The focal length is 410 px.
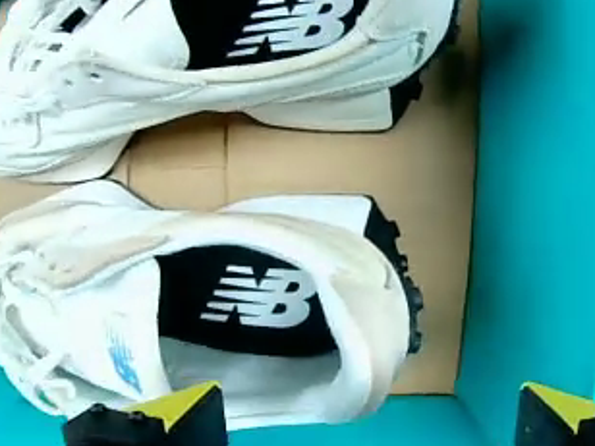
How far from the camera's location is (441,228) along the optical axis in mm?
225

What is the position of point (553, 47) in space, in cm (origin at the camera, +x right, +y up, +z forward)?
(9.9, 7.3, 13.0)

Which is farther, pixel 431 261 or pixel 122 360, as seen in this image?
pixel 431 261

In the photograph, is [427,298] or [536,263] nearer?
[536,263]

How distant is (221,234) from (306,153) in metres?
0.10

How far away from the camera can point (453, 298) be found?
0.755ft

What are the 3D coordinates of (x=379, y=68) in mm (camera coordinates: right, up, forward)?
(28, 57, 140)

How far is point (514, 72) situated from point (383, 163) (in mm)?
88

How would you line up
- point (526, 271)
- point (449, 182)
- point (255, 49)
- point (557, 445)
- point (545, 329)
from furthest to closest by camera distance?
1. point (449, 182)
2. point (255, 49)
3. point (526, 271)
4. point (545, 329)
5. point (557, 445)

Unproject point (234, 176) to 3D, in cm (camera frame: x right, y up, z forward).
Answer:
(-3.6, 2.6, 23.0)

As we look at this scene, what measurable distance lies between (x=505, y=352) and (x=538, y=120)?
111 millimetres

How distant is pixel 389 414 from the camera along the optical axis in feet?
0.73

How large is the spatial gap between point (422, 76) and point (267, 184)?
107mm

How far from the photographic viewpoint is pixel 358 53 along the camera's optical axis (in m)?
0.13

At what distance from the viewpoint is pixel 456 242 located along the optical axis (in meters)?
0.23

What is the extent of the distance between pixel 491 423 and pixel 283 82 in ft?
0.63

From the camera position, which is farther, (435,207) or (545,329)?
(435,207)

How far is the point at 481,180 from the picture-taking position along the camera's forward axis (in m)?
0.21

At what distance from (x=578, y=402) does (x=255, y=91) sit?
0.14 metres

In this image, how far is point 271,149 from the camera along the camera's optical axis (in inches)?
8.91

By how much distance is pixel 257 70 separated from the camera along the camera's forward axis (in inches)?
5.36

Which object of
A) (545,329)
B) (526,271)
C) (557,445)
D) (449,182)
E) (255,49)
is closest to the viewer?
(557,445)

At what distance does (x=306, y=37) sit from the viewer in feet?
0.57
